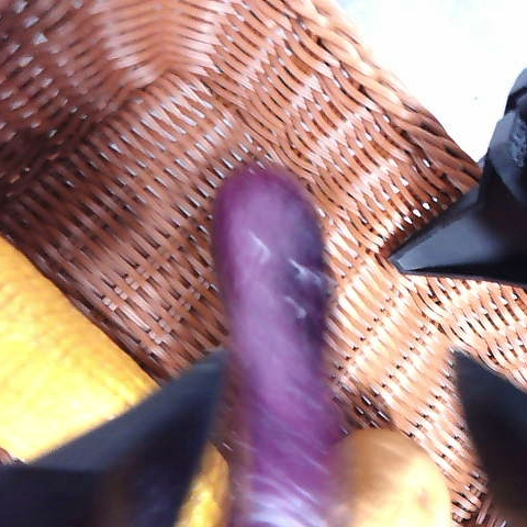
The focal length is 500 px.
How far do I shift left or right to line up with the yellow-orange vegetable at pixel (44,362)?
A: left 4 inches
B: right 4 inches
A
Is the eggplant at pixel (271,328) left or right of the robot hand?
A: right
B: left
B
